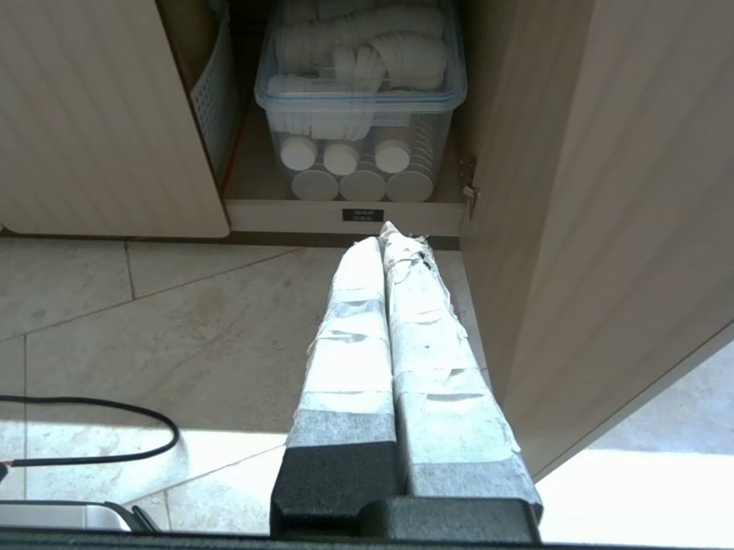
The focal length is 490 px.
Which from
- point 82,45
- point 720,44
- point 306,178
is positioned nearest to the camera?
point 720,44

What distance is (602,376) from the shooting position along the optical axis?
42.2 centimetres

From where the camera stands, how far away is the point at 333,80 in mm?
753

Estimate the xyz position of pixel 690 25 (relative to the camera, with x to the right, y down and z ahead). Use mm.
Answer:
(193, -149, 300)

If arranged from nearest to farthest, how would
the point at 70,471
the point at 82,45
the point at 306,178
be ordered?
the point at 82,45
the point at 70,471
the point at 306,178

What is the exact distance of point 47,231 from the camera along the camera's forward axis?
87.8cm

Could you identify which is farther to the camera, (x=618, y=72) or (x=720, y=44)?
(x=618, y=72)

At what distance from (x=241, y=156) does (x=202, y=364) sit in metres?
0.416

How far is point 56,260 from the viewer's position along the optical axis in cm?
90.4

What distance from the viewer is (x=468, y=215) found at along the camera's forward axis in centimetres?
80.8

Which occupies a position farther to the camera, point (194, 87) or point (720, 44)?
point (194, 87)

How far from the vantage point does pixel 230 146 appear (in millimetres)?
951

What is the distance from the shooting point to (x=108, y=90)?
0.625m

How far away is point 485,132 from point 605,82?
0.310 m

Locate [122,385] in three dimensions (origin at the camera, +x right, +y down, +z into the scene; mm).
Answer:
(-393, 178, 764)

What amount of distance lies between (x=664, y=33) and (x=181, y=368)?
74.2cm

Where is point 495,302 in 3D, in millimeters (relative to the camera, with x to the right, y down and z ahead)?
(177, 38, 694)

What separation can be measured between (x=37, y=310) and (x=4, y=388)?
0.147 meters

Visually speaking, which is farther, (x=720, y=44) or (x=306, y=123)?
(x=306, y=123)

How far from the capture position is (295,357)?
31.53 inches

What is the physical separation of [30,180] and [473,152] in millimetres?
713

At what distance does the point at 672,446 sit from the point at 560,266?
42.8cm

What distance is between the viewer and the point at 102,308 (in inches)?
33.33
